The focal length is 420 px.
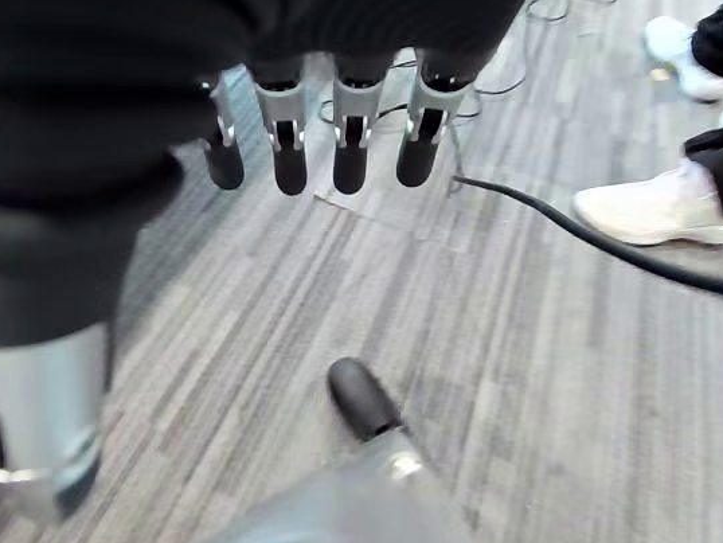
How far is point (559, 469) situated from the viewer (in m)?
0.578

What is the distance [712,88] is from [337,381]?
1.031 metres

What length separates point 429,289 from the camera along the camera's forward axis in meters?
0.703

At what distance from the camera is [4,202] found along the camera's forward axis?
74mm

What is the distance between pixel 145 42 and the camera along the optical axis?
0.059 m

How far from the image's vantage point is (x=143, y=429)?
1.881 ft

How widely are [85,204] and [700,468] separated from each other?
77.1cm

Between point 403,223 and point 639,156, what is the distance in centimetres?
50.6

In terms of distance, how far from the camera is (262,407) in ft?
1.955

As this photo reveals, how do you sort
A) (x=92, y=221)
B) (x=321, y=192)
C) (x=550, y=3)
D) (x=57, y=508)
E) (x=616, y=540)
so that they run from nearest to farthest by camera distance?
1. (x=92, y=221)
2. (x=57, y=508)
3. (x=616, y=540)
4. (x=321, y=192)
5. (x=550, y=3)

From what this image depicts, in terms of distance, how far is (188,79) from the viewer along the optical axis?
0.223 ft

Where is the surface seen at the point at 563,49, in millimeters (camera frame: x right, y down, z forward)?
(476, -525, 1027)

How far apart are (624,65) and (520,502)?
982 mm

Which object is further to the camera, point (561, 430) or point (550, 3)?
point (550, 3)

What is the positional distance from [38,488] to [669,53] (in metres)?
1.320

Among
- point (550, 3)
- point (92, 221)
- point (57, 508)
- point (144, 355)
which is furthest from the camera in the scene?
point (550, 3)

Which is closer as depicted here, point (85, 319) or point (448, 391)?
point (85, 319)

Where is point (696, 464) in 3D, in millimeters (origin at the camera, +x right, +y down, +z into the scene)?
(454, 262, 587)

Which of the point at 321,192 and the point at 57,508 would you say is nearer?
the point at 57,508

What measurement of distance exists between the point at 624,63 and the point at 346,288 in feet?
2.853

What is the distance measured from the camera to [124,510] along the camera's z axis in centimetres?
52.8

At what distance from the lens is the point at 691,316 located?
698 mm

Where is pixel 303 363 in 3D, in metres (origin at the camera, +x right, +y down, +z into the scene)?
(-0.089, 0.140, 0.631)
